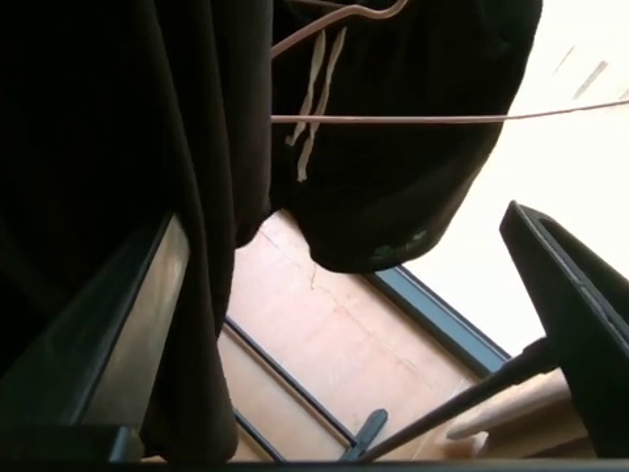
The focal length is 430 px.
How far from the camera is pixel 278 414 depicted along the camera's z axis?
1162mm

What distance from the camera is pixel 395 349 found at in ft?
4.455

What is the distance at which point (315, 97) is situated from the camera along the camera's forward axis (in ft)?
1.462

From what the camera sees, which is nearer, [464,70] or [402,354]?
[464,70]

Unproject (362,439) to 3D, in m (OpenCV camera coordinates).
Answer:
(0.128, 0.548, 1.141)

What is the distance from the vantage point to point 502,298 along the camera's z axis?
4.217ft

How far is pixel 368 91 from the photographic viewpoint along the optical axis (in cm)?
46.5

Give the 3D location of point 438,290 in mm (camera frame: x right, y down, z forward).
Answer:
(420, 183, 1444)

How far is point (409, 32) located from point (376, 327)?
109.7 centimetres

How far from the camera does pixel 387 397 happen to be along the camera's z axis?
4.127ft

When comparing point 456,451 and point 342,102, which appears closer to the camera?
point 342,102

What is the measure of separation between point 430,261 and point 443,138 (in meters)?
0.912

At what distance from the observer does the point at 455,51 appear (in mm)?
455

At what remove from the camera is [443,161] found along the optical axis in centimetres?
56.7

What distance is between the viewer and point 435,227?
68.3cm

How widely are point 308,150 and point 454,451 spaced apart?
1.092 metres

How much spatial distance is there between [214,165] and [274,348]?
1197mm

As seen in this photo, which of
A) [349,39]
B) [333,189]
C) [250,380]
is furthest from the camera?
[250,380]

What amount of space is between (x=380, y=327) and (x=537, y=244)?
1320 mm

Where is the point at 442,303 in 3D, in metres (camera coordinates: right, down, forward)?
(0.428, 0.225, 1.427)

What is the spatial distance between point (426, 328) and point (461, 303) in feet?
0.467

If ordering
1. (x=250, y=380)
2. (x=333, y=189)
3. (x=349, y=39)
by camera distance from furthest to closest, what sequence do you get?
1. (x=250, y=380)
2. (x=333, y=189)
3. (x=349, y=39)
